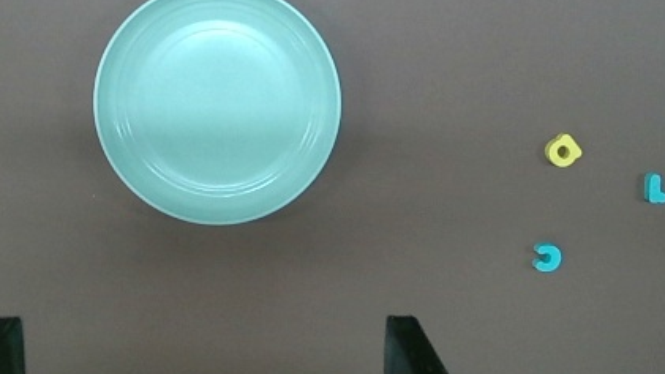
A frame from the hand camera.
Operator: vertical distance from gripper axis to the green plate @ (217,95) (end-effector frame)?
Robot: 1.3in up
Operator: Could you estimate how far the green plate is from the camera?
Robot: 20.0in
